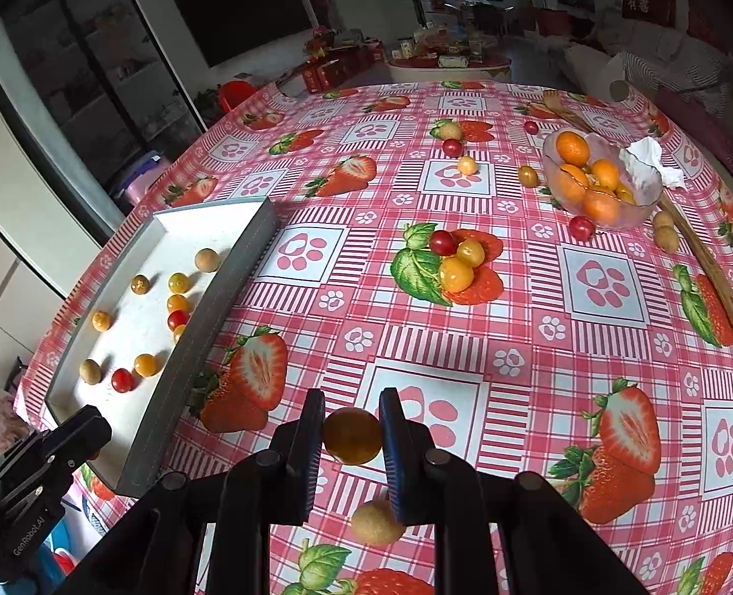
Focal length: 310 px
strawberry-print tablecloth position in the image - [601, 284]
